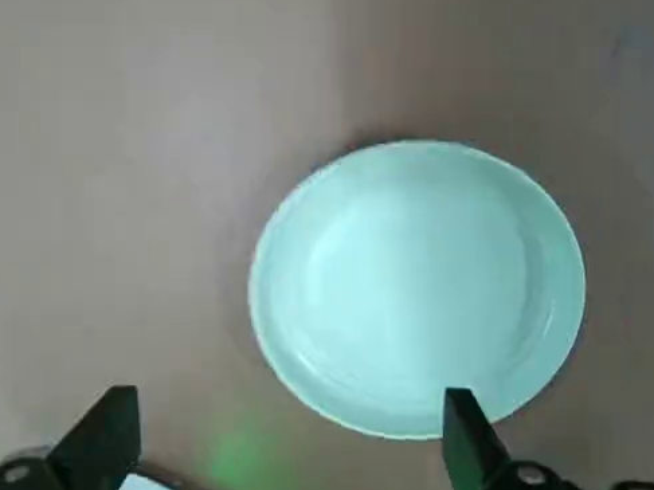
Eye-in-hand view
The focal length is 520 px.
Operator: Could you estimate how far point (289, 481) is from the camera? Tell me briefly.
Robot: Somewhere near 39.3 cm.
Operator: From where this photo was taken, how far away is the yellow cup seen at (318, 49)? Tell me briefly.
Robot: I can't answer that: there isn't a yellow cup in the photo.
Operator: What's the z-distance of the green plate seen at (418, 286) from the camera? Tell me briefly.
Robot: 32.2 cm or so.
